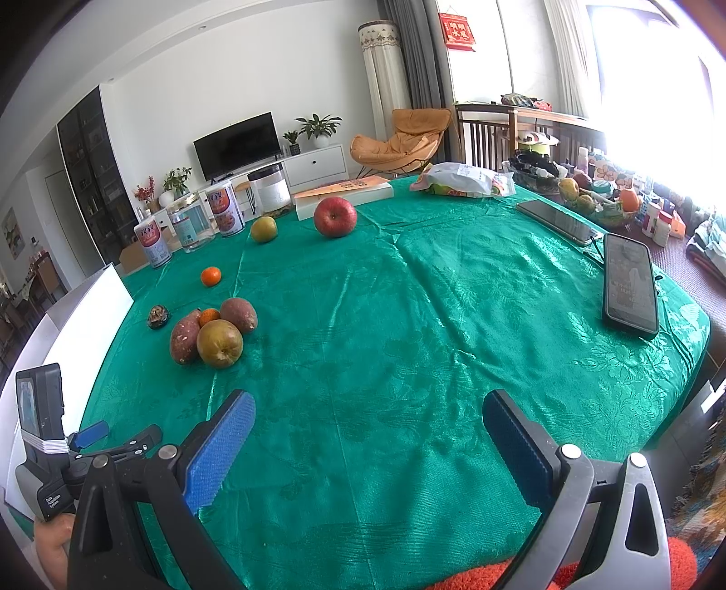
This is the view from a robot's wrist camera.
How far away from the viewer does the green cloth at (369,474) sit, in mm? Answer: 165 millimetres.
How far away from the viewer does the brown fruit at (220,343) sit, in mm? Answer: 240 millimetres.
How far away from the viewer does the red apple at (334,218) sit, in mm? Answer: 412 millimetres.
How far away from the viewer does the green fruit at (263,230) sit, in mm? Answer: 468 millimetres.
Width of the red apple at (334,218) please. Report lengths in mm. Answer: 67 millimetres.
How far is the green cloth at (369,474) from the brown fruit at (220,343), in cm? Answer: 17.8 centimetres.
